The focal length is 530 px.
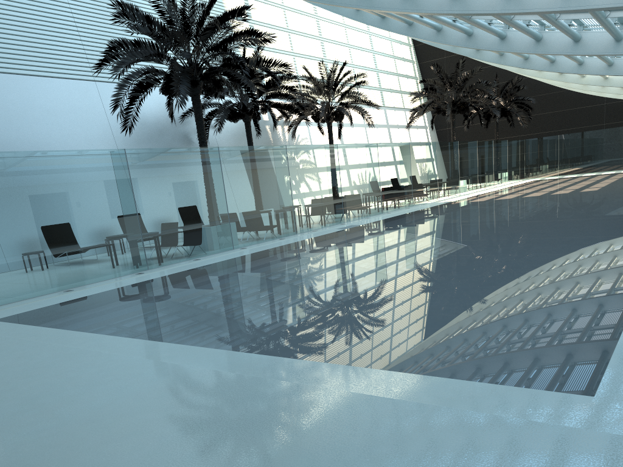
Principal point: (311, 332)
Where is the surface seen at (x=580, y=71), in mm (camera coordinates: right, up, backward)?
(9553, 9256, -18821)

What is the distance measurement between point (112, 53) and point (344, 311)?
1035 centimetres

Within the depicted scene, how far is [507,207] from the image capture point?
703 inches

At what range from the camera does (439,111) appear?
29.1m

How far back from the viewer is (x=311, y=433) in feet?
11.0

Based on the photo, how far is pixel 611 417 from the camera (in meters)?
3.20

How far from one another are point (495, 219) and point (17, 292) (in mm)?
11811

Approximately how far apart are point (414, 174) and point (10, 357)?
1995cm

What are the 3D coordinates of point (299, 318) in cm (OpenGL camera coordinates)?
(-15, 16, -643)

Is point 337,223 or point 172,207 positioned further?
point 337,223

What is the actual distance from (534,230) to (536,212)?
4.17 meters

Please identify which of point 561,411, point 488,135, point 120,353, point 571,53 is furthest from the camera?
point 488,135

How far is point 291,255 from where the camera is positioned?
12246 mm

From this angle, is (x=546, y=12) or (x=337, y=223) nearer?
(x=546, y=12)

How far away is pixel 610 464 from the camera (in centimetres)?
267

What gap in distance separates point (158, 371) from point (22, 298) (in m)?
6.44

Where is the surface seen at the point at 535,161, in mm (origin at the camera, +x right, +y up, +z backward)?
(15350, 11694, -36317)

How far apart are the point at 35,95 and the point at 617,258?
17.1 metres

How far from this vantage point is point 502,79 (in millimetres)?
37254

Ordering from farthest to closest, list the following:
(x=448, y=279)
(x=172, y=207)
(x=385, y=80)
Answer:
(x=385, y=80) → (x=172, y=207) → (x=448, y=279)

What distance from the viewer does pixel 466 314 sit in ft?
19.0

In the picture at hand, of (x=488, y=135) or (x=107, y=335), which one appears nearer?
(x=107, y=335)

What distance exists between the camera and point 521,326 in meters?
5.15
